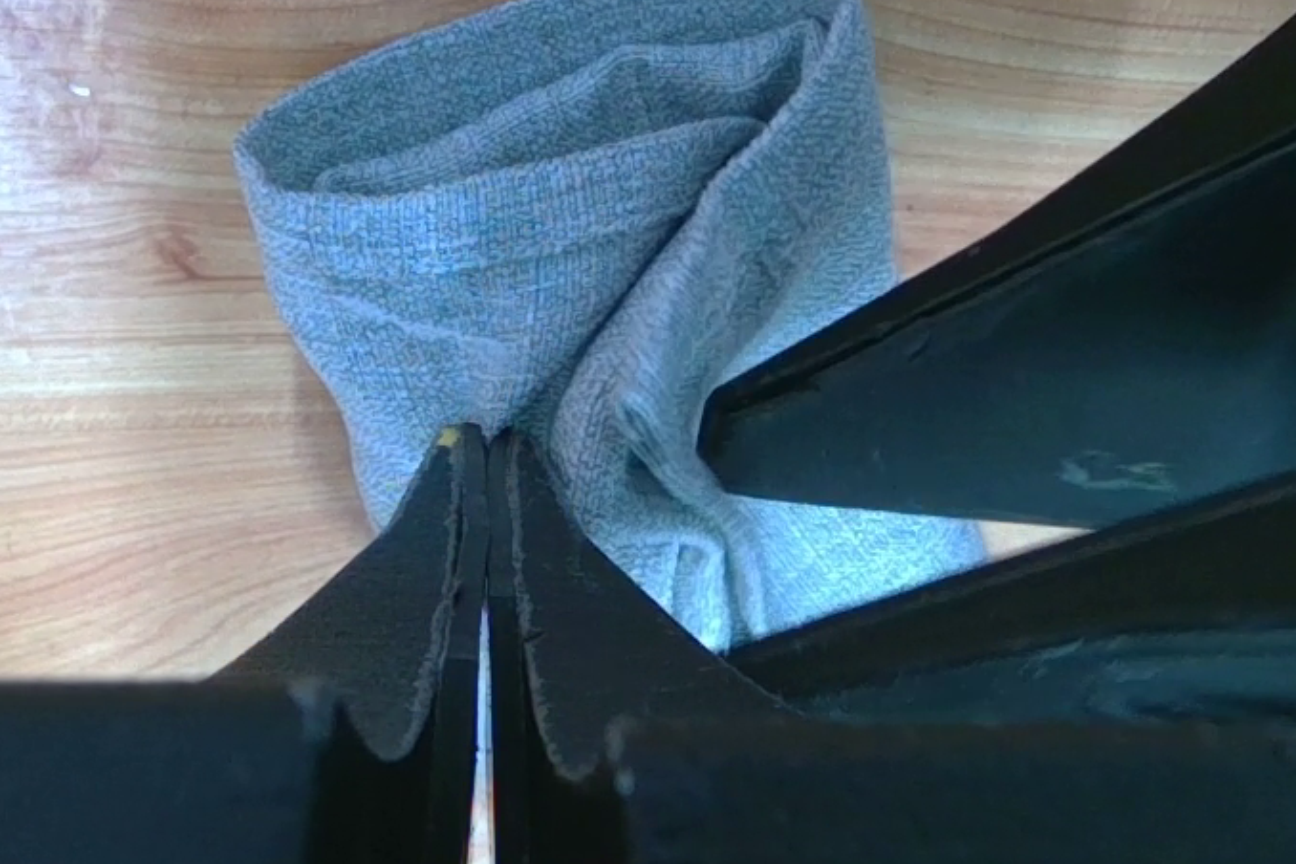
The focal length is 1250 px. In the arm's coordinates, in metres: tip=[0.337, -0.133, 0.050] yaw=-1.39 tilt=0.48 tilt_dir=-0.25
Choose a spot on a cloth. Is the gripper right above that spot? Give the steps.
Cloth: pixel (566, 190)
Spot straight below the gripper: (432, 316)
Error right in the image ≈ 0.010 m
Error up in the image ≈ 0.032 m
Image right, in the arm's axes = (cos(yaw), sin(yaw)) = (cos(-1.39), sin(-1.39)) = (0.180, -0.984)
Image up, in the arm's axes = (-sin(yaw), cos(yaw)) = (0.984, 0.180)
Move = error right × image right + error up × image up = 0.010 × (0.180, -0.984) + 0.032 × (0.984, 0.180) = (0.033, -0.004) m
Target = tip + move = (0.337, -0.133) + (0.033, -0.004) = (0.370, -0.137) m
Distance to move = √(0.033² + (-0.004)²) = 0.033 m
Lined up (within 0.02 m)? 0.033 ≥ 0.02, so no
